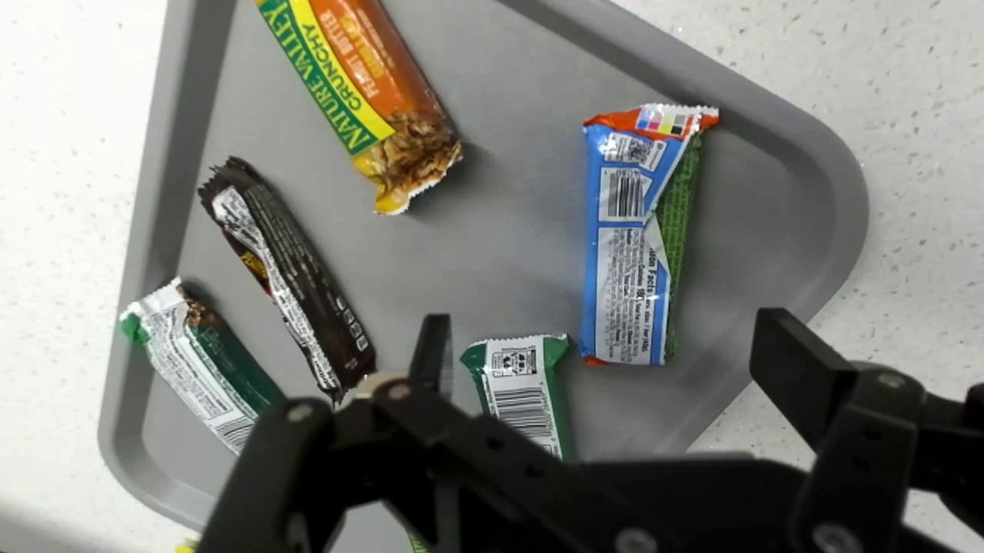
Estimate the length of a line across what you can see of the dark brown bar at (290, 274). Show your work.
Actual size ≈ 3.2 cm
Edge pixels: (265, 291), (321, 255)
Size in the image = √((321 - 265)² + (291 - 255)²) = 67 px
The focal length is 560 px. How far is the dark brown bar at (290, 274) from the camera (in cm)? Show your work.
Distance = focal length × actual size / size in the image = 560 × 3.2 / 67 = 26.7 cm
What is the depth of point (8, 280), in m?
0.340
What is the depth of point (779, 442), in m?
0.301
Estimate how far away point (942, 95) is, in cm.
21.7
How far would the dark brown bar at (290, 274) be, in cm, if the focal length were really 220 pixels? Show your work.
Distance = focal length × actual size / size in the image = 220 × 3.2 / 67 = 10.5 cm
